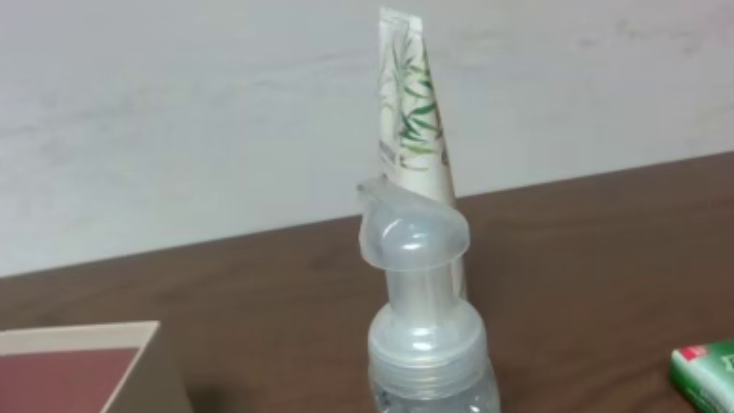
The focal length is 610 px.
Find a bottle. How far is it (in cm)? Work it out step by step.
Pixel: (429, 357)
Opposite edges: (377, 410), (496, 388)
Size in the image = sqrt((496 - 377)**2 + (410 - 388)**2) = 121 px
Real size ~ 4.1 cm
Distance from the camera = focal length * real size / size in the image = 610 * 4.1 / 121 = 20.7 cm
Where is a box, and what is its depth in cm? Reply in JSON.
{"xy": [42, 395], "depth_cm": 35.4}
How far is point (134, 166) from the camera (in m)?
0.556
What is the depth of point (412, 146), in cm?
29.5
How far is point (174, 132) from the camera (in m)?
0.543
